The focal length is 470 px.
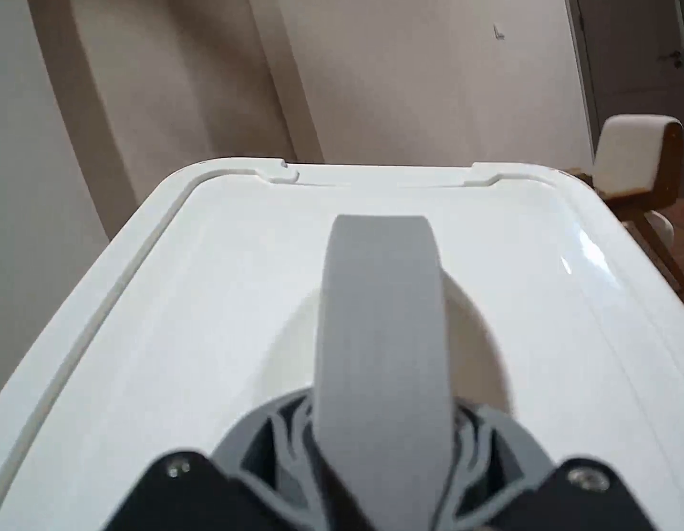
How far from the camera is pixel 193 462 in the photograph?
80 mm

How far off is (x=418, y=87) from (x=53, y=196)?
1510 mm

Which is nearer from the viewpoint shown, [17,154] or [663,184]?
[17,154]

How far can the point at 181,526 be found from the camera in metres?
0.066

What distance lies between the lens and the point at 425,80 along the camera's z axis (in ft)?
6.756

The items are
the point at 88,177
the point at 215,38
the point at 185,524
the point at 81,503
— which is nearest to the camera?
the point at 185,524

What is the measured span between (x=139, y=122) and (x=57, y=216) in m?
0.473

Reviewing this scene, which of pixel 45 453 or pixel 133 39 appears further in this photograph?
pixel 133 39

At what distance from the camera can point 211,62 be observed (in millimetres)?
1682

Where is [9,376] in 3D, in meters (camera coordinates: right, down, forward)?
(-0.894, 0.300, 1.190)

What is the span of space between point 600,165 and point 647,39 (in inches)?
66.40

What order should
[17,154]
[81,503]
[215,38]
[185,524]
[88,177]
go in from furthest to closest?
1. [215,38]
2. [88,177]
3. [17,154]
4. [81,503]
5. [185,524]

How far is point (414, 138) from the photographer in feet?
6.641

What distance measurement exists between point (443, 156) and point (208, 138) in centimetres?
106.9

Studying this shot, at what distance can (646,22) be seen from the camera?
2.963 metres

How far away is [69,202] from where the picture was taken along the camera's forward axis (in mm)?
1261

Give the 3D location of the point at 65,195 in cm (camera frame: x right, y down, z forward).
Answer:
(-76.5, -18.8, 125.3)

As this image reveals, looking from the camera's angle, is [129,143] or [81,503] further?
[129,143]

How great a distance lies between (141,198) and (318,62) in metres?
0.812

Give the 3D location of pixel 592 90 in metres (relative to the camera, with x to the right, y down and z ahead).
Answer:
(2.038, -1.429, 3.479)

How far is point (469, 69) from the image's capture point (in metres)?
2.653

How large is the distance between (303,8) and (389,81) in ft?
1.557

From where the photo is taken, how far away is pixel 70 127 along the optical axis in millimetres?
1426
